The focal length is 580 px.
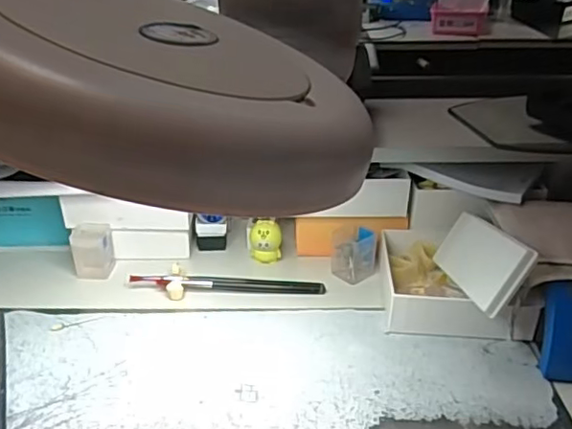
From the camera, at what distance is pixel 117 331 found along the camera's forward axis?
1.701 feet

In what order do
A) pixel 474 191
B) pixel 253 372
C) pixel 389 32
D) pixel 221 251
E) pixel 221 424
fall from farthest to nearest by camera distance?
1. pixel 389 32
2. pixel 221 251
3. pixel 474 191
4. pixel 253 372
5. pixel 221 424

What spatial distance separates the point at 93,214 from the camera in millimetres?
600

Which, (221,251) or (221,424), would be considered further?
(221,251)

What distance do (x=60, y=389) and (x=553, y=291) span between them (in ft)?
1.316

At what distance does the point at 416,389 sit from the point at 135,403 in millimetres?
220

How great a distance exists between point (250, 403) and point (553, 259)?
26.7 centimetres

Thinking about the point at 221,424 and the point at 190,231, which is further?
the point at 190,231

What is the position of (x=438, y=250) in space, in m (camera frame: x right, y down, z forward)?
(0.152, 0.036, 0.586)

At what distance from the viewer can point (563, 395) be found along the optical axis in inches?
17.90

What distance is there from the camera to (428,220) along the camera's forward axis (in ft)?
1.991

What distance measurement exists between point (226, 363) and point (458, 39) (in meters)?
1.484

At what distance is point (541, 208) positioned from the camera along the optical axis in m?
0.549

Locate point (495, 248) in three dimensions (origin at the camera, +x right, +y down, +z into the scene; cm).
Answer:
(17.3, 2.8, 48.3)

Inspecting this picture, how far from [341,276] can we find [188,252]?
0.167 m

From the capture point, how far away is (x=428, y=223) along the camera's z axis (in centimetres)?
60.8

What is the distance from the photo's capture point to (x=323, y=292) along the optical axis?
1.883ft

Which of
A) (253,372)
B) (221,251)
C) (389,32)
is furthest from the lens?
(389,32)

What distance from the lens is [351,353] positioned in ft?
1.614

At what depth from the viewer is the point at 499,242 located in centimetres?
48.4

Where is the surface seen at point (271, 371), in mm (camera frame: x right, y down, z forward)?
(-12, 129, 472)

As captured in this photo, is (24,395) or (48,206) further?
(48,206)

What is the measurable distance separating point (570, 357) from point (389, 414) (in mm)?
151
